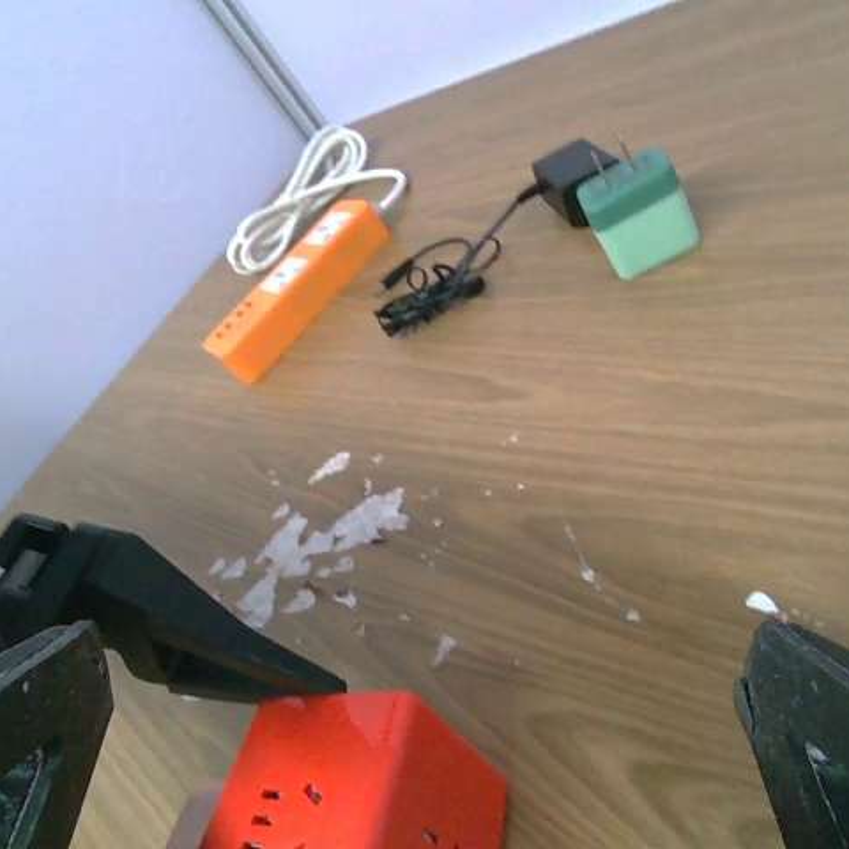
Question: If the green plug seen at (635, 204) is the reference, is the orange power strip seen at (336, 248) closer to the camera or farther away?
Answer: farther

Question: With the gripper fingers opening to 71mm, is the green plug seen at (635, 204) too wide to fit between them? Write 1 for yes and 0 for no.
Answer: 0

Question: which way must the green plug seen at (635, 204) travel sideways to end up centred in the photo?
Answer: left

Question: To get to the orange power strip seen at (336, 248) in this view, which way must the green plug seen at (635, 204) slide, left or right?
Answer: left

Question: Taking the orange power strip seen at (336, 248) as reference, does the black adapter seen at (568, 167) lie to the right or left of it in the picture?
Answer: right

